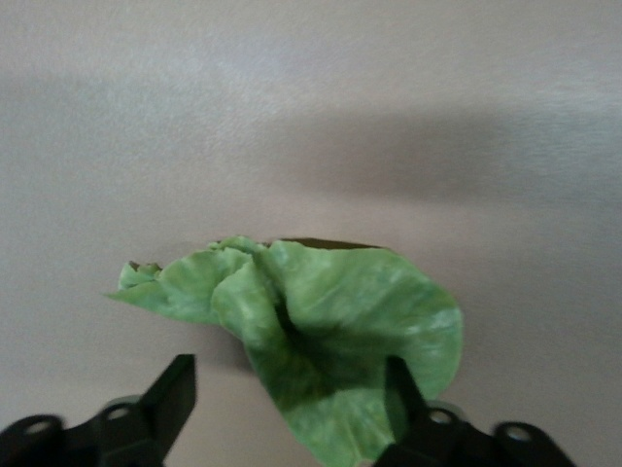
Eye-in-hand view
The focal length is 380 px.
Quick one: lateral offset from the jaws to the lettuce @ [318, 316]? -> right 12 mm
